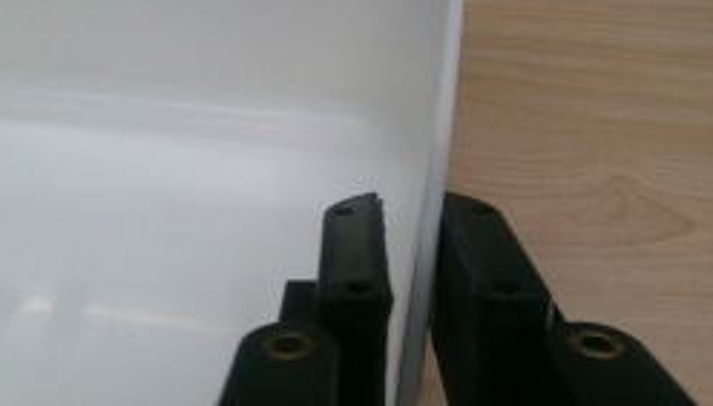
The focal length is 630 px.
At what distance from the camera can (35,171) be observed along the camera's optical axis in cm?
22.2

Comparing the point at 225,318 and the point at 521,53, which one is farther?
the point at 521,53

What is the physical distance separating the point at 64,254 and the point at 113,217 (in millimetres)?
20

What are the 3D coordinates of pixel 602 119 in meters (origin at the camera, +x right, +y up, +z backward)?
(0.088, 0.030, -0.225)

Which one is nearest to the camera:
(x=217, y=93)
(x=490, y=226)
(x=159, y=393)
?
(x=490, y=226)

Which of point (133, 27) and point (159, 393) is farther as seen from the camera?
point (133, 27)

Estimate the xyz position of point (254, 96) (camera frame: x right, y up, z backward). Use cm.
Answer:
(-3.7, 3.8, -22.5)

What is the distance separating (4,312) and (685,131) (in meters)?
0.236

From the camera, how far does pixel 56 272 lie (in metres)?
0.200

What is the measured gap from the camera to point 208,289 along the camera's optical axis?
19.4 cm

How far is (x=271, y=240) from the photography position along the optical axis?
202 mm

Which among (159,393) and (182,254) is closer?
(159,393)

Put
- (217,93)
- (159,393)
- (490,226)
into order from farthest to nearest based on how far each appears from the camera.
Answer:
(217,93)
(159,393)
(490,226)

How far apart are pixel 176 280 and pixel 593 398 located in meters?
0.157

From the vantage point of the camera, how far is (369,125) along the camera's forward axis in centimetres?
22.0

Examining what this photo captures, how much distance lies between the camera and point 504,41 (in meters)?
0.249

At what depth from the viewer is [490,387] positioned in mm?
76

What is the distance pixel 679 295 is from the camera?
0.188 metres

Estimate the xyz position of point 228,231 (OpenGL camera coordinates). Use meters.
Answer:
(-0.042, -0.010, -0.205)

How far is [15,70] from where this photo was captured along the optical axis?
0.236 meters

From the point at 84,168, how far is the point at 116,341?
6.9 cm

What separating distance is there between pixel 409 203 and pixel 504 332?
0.132 m
